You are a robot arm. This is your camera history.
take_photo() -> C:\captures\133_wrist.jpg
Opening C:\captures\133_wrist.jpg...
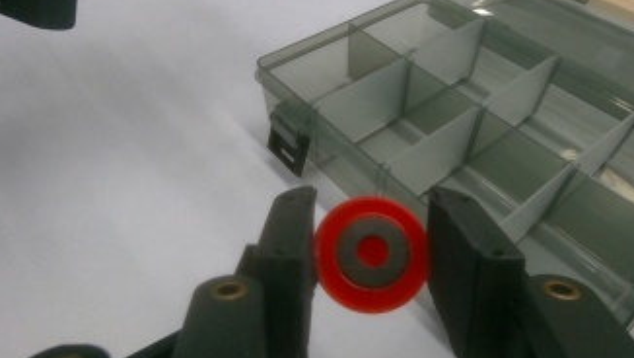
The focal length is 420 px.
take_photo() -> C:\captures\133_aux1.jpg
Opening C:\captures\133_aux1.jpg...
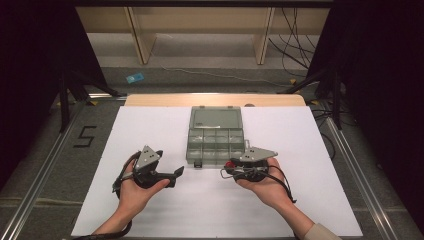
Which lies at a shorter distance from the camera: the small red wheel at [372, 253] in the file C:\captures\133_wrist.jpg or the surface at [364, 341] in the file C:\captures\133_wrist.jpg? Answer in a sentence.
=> I'd say the small red wheel at [372, 253] in the file C:\captures\133_wrist.jpg.
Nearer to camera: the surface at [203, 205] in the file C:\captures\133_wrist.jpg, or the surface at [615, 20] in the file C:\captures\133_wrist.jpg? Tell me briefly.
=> The surface at [203, 205] in the file C:\captures\133_wrist.jpg.
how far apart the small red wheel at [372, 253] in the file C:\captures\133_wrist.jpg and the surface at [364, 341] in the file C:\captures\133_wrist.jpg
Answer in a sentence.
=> That's roughly 93 mm.
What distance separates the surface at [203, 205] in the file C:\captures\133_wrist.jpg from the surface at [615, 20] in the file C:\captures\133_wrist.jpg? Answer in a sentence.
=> It's about 326 mm.
